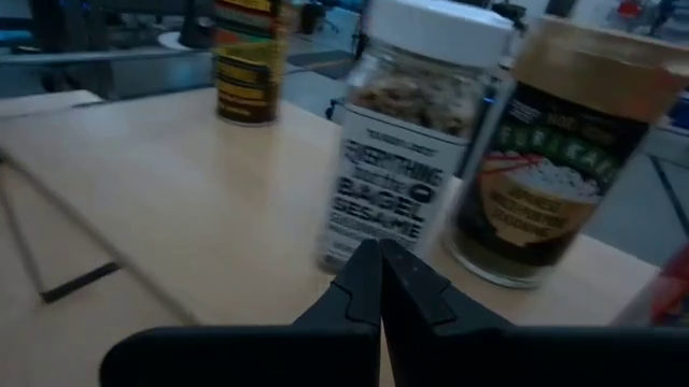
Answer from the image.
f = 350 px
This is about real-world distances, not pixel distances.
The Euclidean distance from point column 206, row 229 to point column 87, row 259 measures 228 millimeters.
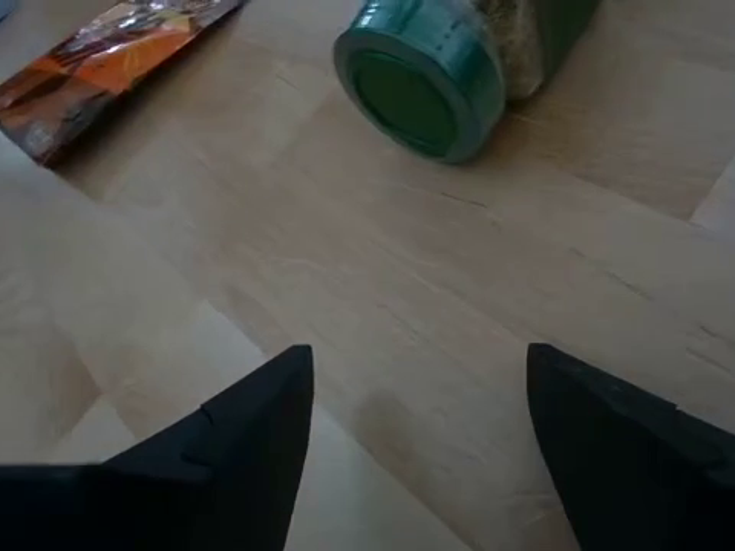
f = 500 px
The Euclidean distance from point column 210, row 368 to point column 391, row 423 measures 57 millimeters.
